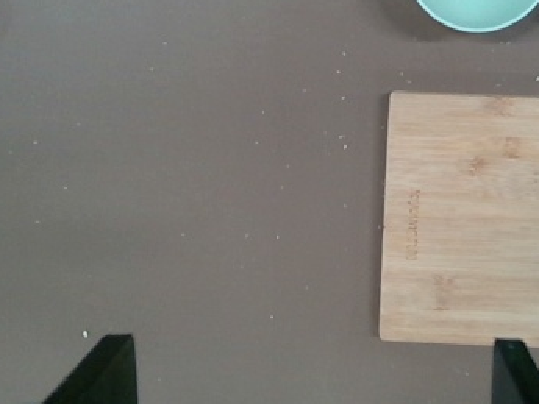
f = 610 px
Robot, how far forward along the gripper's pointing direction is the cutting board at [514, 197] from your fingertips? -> 373 mm
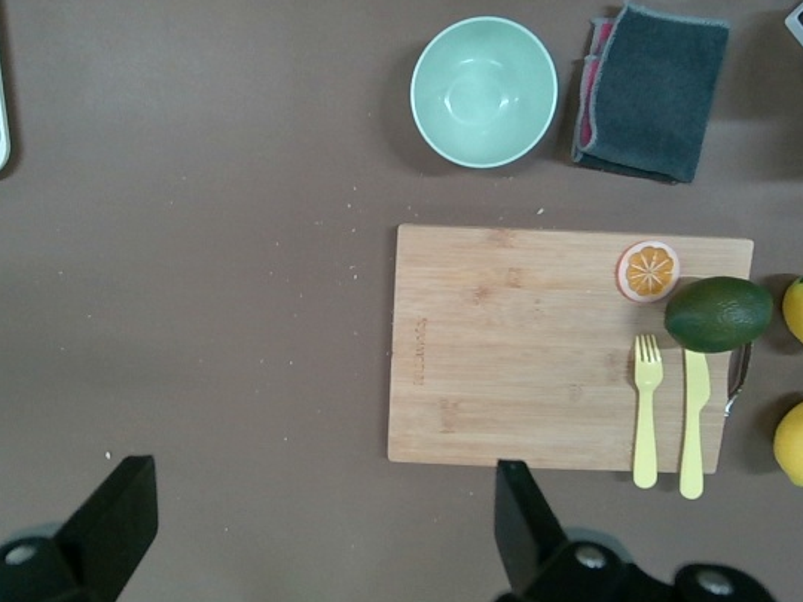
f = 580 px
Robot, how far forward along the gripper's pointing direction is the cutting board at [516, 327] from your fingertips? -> 373 mm
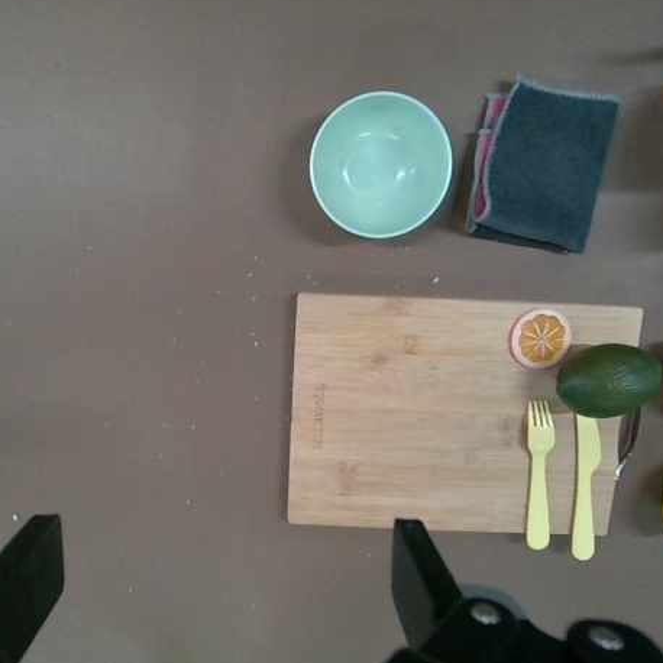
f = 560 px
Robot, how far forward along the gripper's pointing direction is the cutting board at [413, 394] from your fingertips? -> 374 mm
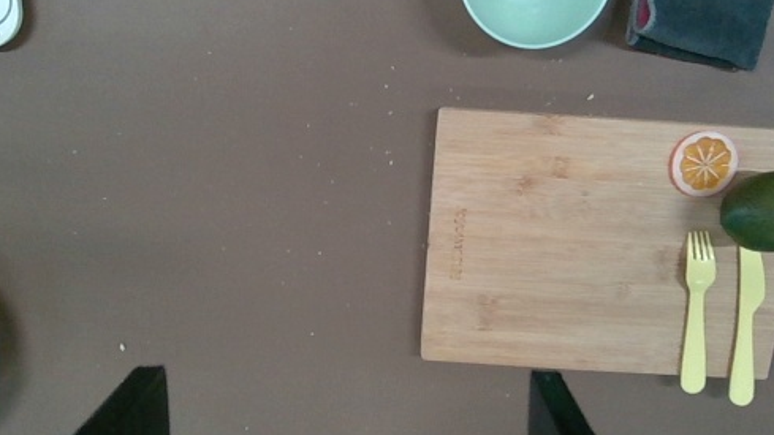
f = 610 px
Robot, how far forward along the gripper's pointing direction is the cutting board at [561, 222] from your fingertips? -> 374 mm
